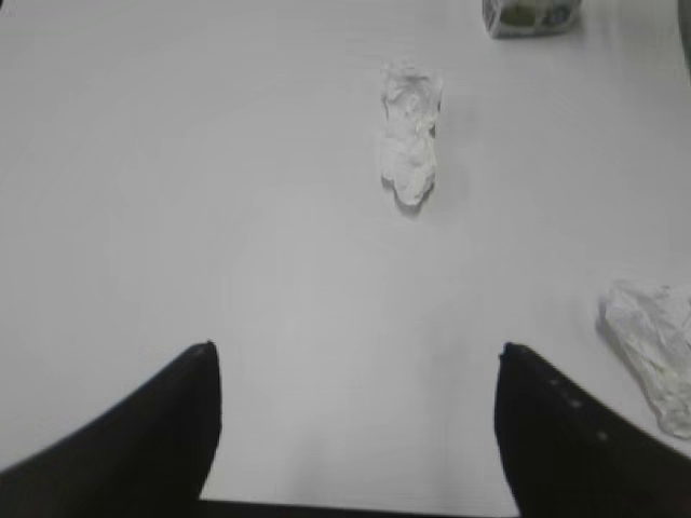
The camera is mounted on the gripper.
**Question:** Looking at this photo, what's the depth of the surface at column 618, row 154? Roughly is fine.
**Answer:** 37 cm

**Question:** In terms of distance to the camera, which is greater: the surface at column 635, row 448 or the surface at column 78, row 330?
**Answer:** The surface at column 78, row 330

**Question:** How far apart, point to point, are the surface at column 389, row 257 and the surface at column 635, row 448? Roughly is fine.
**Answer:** 26 cm

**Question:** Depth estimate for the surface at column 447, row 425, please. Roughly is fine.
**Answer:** 30 cm

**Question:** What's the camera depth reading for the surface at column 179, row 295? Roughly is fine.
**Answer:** 32 cm

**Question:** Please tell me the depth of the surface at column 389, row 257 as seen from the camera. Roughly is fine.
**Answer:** 34 cm

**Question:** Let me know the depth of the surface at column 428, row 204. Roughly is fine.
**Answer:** 35 cm

